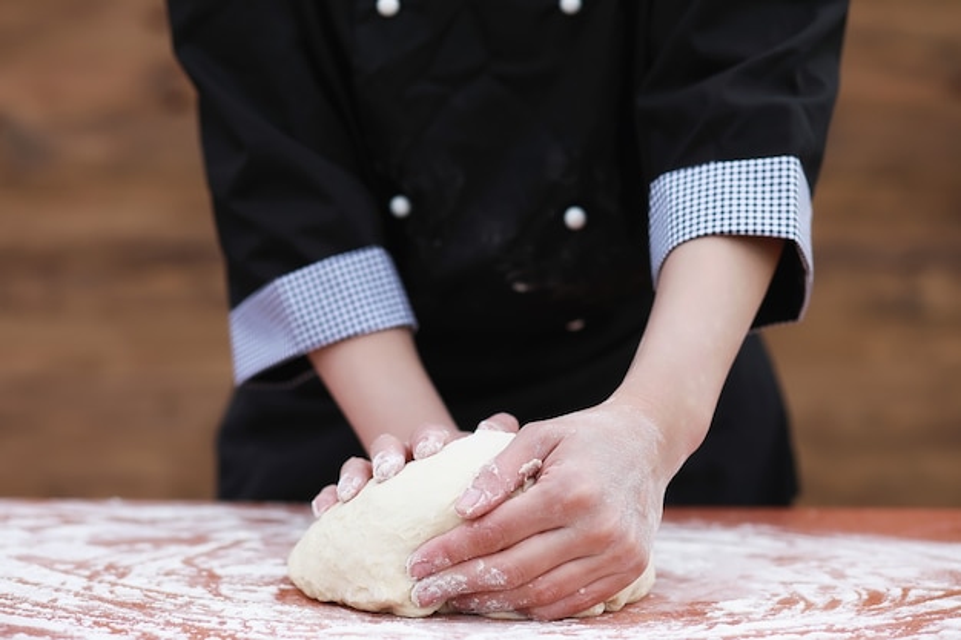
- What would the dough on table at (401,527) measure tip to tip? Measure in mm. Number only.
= 230
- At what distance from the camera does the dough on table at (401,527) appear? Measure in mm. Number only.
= 1165
